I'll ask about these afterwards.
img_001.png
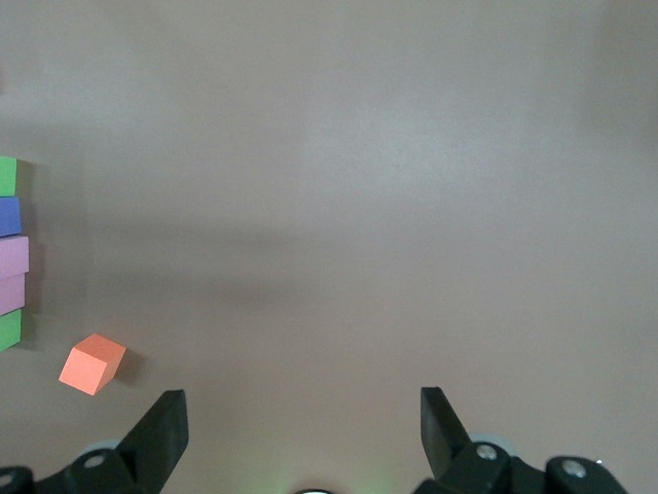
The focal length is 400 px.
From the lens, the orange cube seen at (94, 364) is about sixty-three centimetres away.
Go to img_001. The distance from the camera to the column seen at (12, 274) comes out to sixty-three centimetres.
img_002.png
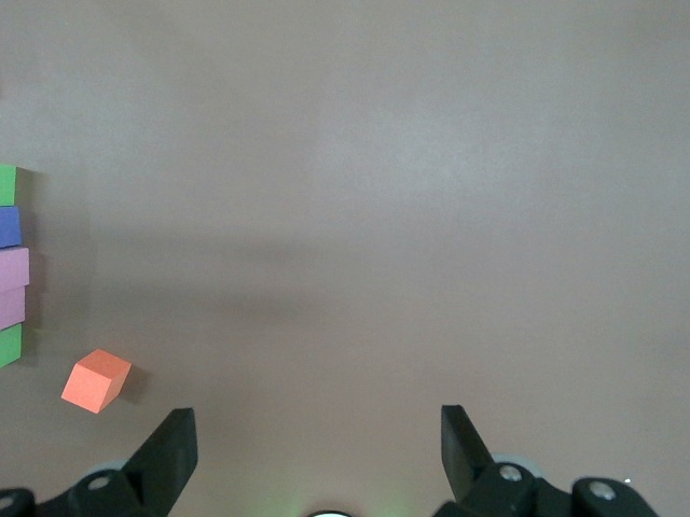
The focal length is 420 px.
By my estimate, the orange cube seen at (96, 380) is sixty-three centimetres from the camera.
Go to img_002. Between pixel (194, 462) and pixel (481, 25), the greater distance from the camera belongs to pixel (481, 25).
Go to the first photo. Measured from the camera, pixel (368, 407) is seventy centimetres away.
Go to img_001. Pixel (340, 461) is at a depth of seventy-two centimetres.
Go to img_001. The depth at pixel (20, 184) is sixty-four centimetres.
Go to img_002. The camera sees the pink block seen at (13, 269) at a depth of sixty-three centimetres.
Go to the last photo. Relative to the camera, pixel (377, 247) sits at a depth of sixty-four centimetres.
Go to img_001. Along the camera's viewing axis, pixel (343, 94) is sixty centimetres out.
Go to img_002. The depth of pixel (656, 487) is seventy-one centimetres.
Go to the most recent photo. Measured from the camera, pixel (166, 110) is sixty-one centimetres away.
